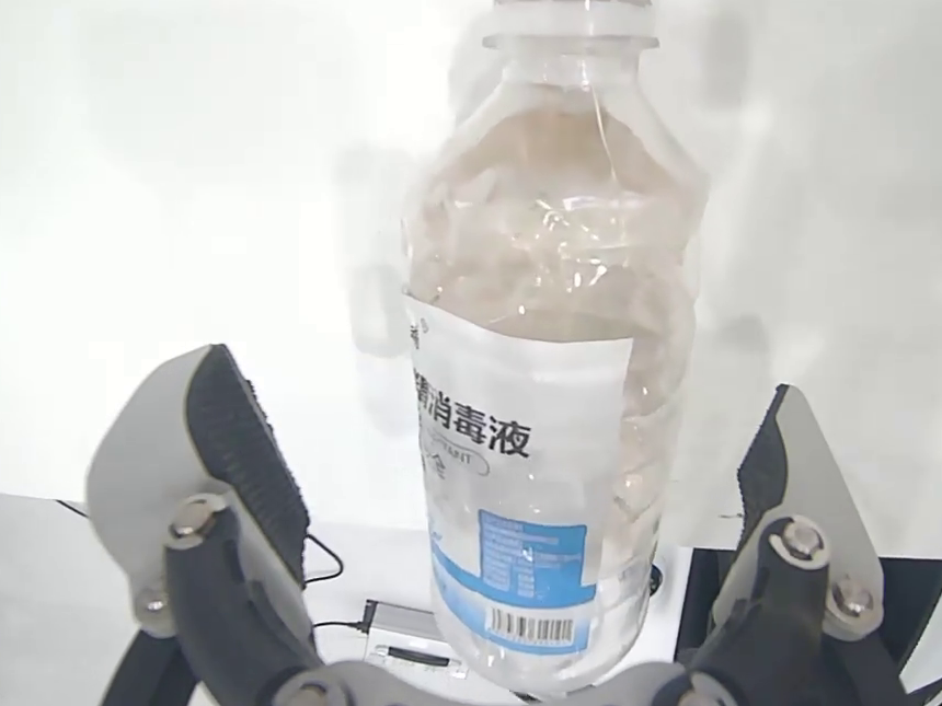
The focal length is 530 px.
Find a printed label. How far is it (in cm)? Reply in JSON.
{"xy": [519, 420], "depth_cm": 9.4}
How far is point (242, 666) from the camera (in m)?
0.07
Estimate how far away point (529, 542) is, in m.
0.11
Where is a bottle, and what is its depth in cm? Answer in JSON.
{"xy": [553, 220], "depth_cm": 8.1}
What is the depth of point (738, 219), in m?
0.14
